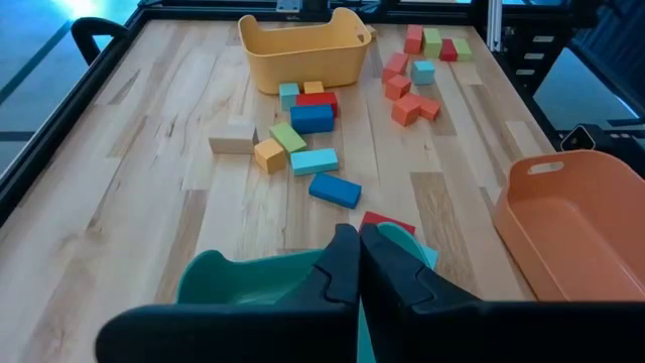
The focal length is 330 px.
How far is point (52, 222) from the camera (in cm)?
37.8
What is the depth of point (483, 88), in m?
0.57
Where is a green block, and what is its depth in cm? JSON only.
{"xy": [285, 135], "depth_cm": 46.2}
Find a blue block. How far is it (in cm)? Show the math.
Pixel: (330, 188)
Opposite edges: (312, 182), (358, 198)
Size in pixels = √((358 - 312)² + (198 - 182)²) = 49 px
Actual size ≈ 6.2 cm
Distance from the camera = focal length · actual size / size in pixels = 330 · 6.2 / 49 = 41.8 cm
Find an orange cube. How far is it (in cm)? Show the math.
Pixel: (406, 109)
Opposite edges: (393, 106), (418, 112)
Size in pixels = √((418 - 393)² + (112 - 106)²) = 26 px
Actual size ≈ 4.0 cm
Distance from the camera = focal length · actual size / size in pixels = 330 · 4.0 / 26 = 50.8 cm
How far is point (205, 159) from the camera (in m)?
0.45
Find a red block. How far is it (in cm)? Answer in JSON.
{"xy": [305, 99], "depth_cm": 49.4}
